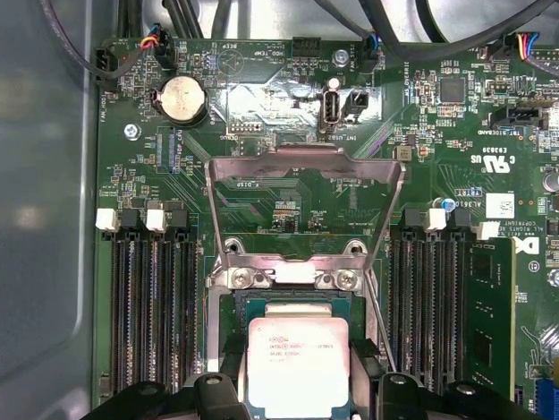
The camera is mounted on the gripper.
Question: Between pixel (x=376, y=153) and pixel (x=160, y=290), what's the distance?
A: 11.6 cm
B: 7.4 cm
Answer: A

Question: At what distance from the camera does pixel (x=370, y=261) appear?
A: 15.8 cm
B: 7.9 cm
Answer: A

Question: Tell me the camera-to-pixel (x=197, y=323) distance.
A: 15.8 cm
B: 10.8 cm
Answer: A

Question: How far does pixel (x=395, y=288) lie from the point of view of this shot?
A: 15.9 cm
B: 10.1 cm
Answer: A

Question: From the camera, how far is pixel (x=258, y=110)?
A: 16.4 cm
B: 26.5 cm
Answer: A

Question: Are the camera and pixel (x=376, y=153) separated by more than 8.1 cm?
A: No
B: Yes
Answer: B

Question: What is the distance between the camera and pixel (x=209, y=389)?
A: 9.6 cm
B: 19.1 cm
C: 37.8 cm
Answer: A

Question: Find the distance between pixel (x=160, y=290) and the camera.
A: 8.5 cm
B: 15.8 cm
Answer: B

